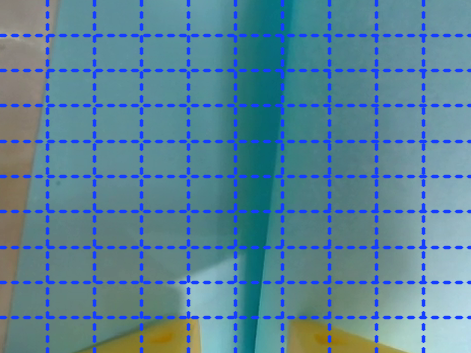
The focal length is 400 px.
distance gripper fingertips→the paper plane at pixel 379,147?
Approx. 2.1 in.

